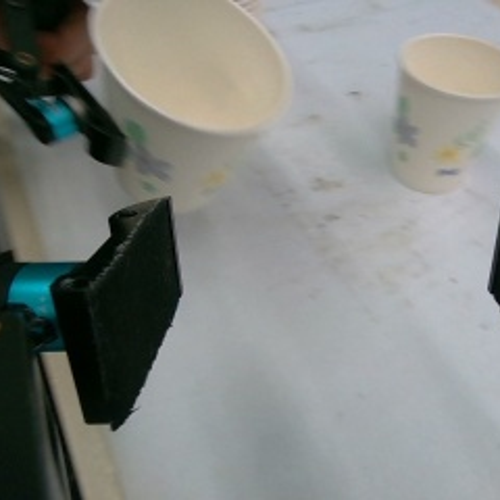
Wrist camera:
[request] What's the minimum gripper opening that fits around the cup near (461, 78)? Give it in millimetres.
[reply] 57 mm
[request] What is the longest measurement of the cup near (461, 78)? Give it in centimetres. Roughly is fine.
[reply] 10 cm
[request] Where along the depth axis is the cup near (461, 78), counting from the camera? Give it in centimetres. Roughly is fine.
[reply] 29 cm
